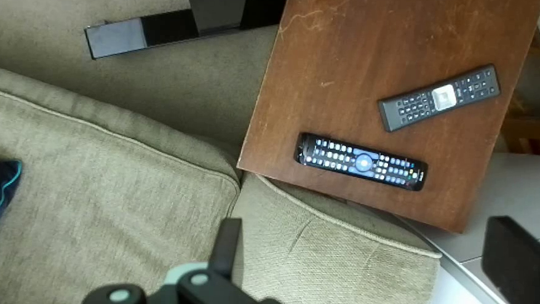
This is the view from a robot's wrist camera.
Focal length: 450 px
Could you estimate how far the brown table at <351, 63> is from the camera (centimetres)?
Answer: 69.8 cm
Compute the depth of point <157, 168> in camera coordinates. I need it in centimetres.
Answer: 81.9 cm
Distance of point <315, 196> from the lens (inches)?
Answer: 28.0 in
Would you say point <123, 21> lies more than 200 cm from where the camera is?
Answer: No
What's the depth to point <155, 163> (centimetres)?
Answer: 81.8 cm
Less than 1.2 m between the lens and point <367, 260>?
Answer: Yes
